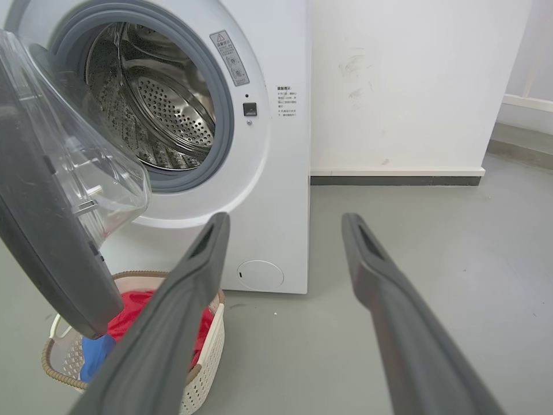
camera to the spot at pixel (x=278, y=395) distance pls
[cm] approx. 54.8 cm
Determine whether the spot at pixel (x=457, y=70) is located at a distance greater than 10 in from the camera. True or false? true
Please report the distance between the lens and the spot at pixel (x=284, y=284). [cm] approx. 69.1 cm
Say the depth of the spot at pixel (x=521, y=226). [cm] approx. 90.6 cm
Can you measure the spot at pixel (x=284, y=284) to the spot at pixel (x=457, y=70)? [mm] approx. 891 mm
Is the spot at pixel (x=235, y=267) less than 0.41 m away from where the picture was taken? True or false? false
